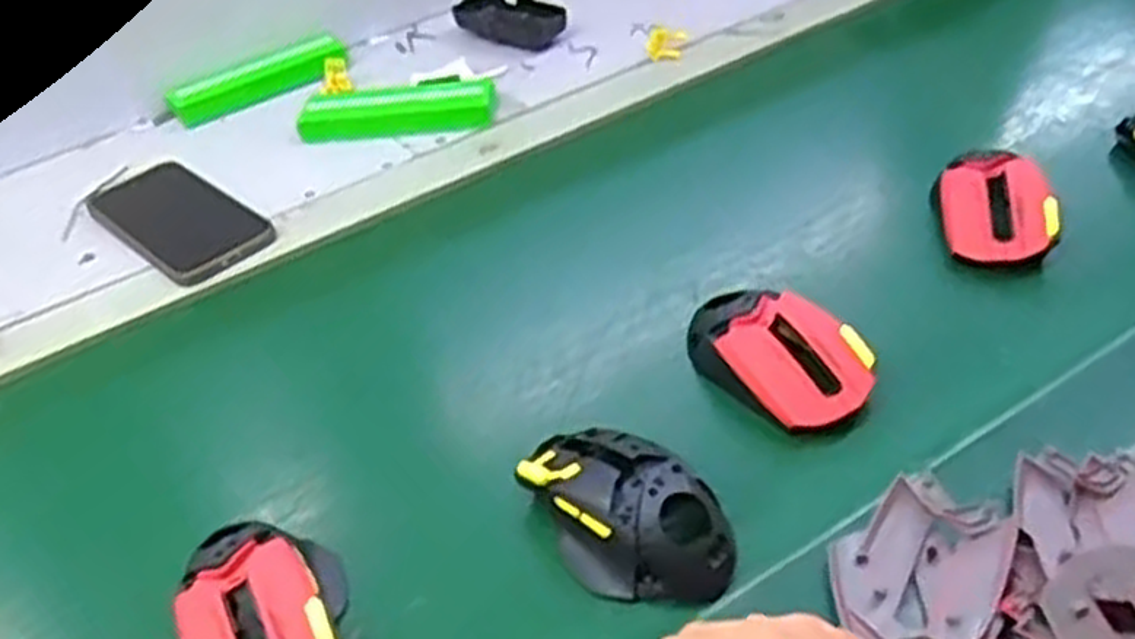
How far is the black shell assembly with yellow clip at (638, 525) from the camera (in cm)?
51.9
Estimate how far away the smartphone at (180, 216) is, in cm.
78.0
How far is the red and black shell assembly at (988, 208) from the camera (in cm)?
66.7
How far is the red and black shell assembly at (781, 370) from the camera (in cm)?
58.8
